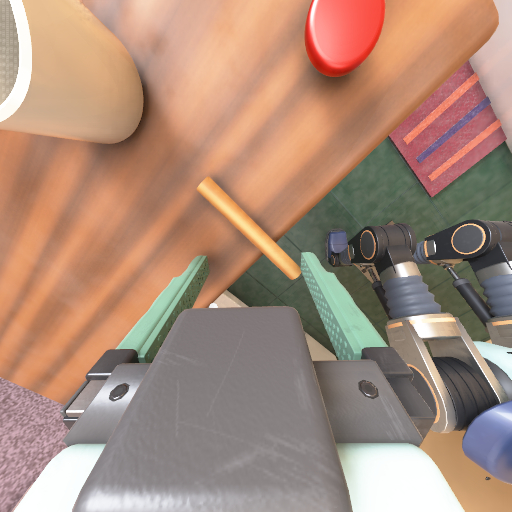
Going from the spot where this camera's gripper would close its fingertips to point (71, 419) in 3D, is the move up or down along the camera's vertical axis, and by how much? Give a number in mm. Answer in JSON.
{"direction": "down", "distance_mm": 43}

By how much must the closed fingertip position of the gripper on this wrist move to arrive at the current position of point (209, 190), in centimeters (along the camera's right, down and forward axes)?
(-3.3, -5.4, -2.7)

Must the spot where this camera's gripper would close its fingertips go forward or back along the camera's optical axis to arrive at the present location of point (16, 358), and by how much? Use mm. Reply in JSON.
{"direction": "forward", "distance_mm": 76}

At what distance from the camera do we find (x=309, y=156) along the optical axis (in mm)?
143

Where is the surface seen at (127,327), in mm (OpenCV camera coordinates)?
(-147, 82, 218)

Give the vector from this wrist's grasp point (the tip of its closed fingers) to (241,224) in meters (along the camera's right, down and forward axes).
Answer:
(-0.010, -0.031, -0.017)

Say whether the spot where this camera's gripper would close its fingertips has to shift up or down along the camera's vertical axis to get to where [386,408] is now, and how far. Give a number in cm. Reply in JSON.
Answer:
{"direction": "down", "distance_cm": 3.1}

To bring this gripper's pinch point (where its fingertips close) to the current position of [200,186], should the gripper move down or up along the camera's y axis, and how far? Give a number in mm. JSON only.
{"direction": "up", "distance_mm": 57}

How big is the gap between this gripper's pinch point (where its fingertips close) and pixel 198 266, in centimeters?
4.8

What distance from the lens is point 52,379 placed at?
0.260m

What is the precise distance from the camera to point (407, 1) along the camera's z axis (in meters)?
0.110

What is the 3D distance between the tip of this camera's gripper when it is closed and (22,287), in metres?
0.246

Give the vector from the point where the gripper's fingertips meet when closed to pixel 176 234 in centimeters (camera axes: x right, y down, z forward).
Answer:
(-7.0, -2.5, 0.2)

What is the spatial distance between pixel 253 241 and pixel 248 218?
1.9cm

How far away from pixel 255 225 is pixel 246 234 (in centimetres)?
1.0

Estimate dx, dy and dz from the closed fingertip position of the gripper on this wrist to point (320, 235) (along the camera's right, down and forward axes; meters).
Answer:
(0.338, -0.113, 0.826)

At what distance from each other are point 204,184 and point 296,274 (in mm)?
105

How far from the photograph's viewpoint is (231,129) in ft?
0.451

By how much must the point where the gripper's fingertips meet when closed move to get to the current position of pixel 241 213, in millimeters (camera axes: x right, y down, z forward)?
(-10, -39, -18)

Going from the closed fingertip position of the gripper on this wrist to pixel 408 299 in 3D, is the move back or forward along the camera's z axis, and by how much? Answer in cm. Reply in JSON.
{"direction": "forward", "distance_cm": 28.5}
